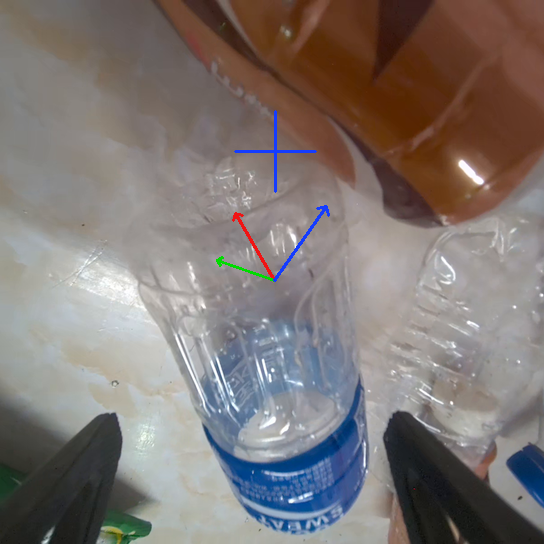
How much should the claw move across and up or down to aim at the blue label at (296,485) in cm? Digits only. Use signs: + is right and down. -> +1.5, +1.7
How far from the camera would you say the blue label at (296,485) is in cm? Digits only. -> 9.8
